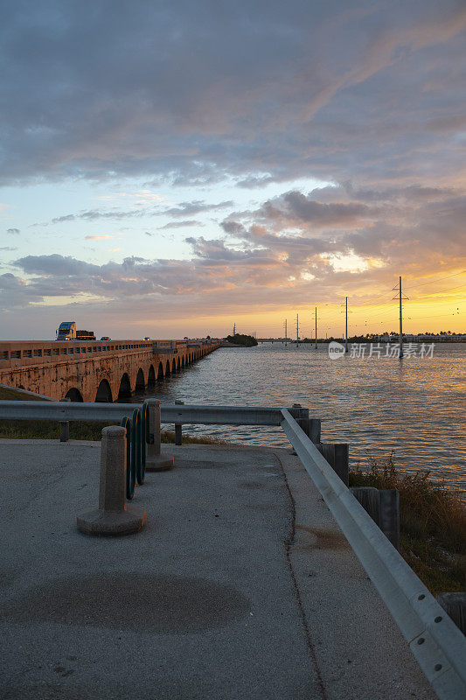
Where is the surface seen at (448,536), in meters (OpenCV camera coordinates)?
(3.08, 2.66, 7.12)

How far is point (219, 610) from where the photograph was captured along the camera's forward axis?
150 inches

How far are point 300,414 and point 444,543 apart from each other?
3055 mm

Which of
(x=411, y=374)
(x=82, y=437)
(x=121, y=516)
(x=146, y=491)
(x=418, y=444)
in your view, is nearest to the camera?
(x=121, y=516)

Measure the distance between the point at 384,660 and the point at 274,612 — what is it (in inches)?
34.0

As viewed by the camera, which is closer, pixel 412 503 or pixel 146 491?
pixel 146 491

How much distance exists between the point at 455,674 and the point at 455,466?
1647 centimetres

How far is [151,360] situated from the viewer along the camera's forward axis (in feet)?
219

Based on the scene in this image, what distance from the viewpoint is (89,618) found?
369 cm

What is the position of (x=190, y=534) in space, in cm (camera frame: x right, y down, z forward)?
(-46, 198, 537)

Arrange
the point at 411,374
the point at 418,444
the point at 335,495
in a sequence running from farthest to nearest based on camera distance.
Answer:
the point at 411,374, the point at 418,444, the point at 335,495

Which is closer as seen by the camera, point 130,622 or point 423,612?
point 423,612

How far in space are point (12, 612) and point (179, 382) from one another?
60.7 meters

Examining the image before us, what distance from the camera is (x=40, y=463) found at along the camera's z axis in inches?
329

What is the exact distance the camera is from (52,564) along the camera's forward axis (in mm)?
4598

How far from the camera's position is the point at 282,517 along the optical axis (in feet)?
19.5

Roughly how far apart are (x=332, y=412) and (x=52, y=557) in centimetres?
2806

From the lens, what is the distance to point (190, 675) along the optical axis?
3029mm

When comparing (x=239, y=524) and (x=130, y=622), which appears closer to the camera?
(x=130, y=622)

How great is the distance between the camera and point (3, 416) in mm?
9969

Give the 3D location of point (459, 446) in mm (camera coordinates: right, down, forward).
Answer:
(9337, 3984, 20609)

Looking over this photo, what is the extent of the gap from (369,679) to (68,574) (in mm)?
2671

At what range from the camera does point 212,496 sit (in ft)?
22.1
